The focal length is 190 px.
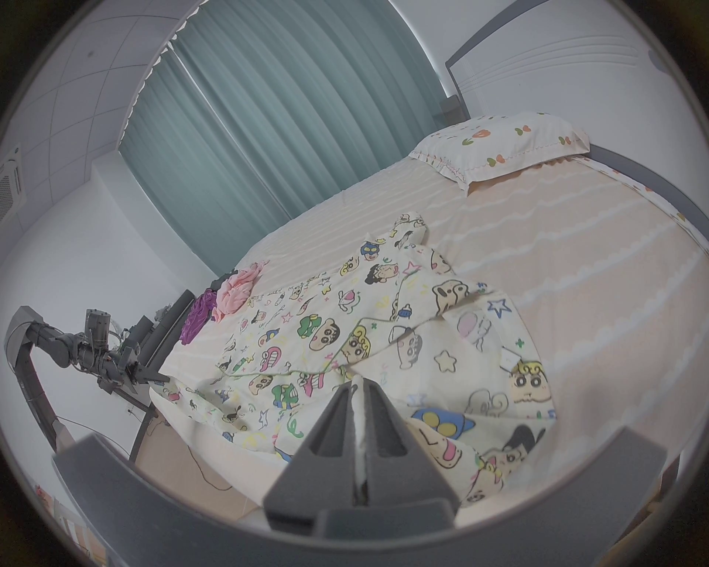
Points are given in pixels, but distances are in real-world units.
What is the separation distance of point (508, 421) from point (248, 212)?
2185 millimetres

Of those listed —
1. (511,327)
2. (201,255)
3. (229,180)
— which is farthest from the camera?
(201,255)

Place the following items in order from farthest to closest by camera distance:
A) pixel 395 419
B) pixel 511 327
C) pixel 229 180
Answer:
pixel 229 180 → pixel 511 327 → pixel 395 419

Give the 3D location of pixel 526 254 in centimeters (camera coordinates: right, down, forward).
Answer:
(22.1, -3.8, 19.2)

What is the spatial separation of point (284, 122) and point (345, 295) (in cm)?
164.1

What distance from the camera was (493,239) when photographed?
0.242 m

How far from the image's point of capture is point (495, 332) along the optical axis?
145 millimetres

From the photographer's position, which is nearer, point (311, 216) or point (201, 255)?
point (311, 216)

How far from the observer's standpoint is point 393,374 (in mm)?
188

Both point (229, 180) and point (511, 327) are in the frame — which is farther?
point (229, 180)

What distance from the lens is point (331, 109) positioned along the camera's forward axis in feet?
3.620

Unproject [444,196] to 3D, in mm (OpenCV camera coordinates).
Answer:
(216, -211, 411)

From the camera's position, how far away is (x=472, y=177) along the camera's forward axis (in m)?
0.336

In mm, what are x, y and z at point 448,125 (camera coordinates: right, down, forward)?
(659, -1114, 1020)

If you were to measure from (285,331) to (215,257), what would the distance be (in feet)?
8.374

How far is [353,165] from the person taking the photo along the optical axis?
137.8 centimetres

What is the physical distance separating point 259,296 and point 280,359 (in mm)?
306

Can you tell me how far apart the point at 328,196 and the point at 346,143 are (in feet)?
1.554

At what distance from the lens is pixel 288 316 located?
384mm

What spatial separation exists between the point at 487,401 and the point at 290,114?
1.835m

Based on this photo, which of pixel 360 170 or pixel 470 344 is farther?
pixel 360 170

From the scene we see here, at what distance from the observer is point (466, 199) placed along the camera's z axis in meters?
0.351

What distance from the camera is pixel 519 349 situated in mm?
127
